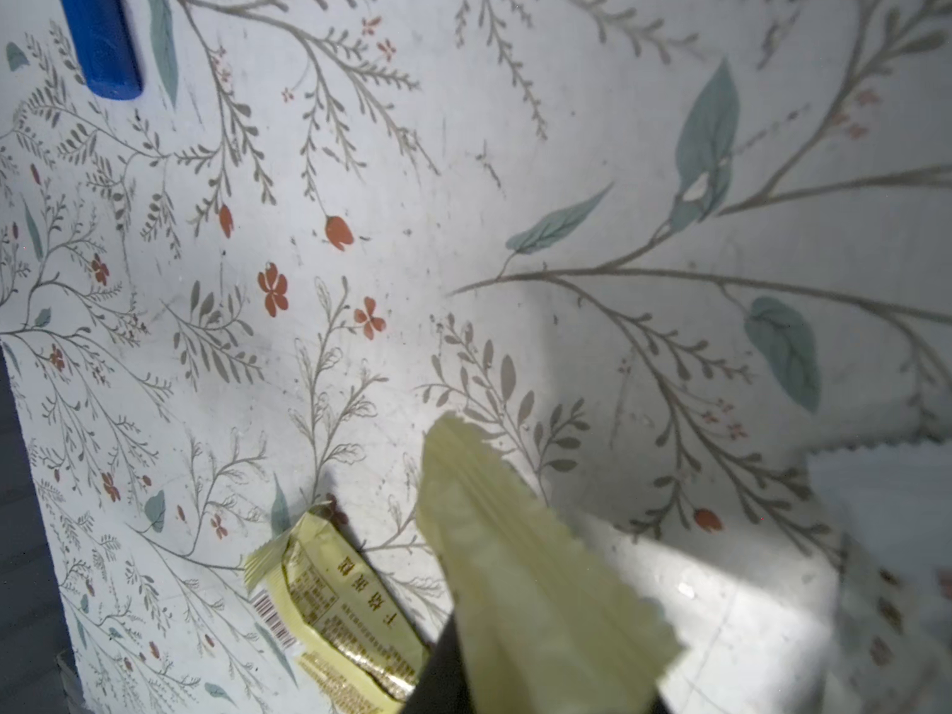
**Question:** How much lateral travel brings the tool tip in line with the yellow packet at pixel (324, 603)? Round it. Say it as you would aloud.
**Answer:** seven centimetres left

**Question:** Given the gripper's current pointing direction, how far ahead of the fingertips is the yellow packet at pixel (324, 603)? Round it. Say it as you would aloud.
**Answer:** three centimetres

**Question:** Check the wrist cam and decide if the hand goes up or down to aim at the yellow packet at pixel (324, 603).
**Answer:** down

